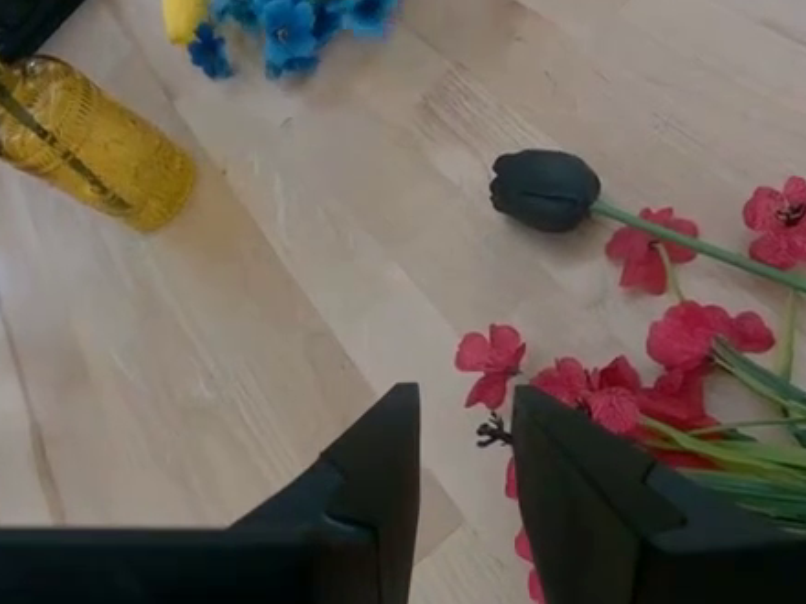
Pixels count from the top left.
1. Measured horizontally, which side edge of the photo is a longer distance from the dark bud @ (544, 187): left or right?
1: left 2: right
1
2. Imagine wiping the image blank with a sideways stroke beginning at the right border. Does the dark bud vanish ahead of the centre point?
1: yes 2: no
1
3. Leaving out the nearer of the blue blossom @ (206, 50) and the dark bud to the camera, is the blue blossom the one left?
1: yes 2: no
1
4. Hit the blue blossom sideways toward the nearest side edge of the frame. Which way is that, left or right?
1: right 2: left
2
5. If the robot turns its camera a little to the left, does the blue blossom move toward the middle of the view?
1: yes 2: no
1
